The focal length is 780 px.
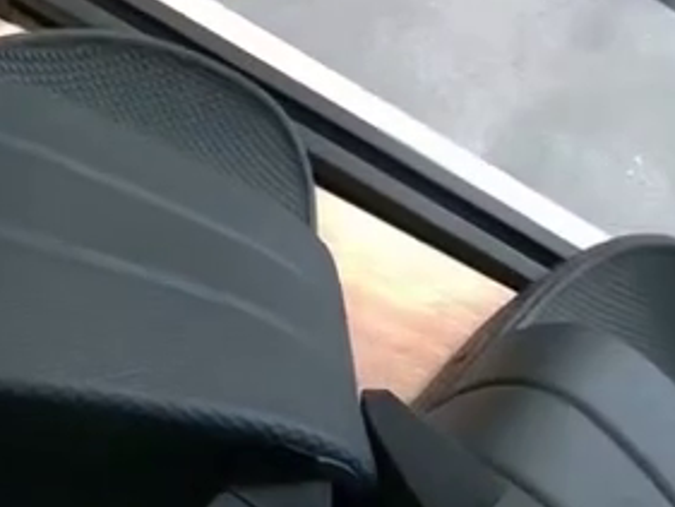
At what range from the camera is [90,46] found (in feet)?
0.429

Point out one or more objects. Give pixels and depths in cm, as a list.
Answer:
- black slide (13, 315): 8.5 cm

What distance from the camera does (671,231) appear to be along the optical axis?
1469 mm

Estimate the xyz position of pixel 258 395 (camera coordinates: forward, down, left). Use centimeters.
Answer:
(8.9, 1.6, 0.9)

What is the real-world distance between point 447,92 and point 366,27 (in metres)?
0.184

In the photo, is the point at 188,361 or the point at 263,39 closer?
the point at 188,361

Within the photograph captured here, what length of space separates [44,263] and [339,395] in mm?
40

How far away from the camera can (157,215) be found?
109mm

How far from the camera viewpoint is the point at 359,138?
0.253 m

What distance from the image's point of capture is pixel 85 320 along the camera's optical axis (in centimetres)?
8.8

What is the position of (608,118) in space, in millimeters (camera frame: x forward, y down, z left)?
(1518, -251, -505)

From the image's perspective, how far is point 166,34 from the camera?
0.240 m

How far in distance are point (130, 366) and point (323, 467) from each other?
0.024 meters

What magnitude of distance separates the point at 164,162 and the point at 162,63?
25mm

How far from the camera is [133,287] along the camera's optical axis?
9.5cm

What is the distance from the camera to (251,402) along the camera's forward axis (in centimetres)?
8.7

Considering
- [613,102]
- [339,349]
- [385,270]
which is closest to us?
[339,349]

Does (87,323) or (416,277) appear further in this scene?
(416,277)
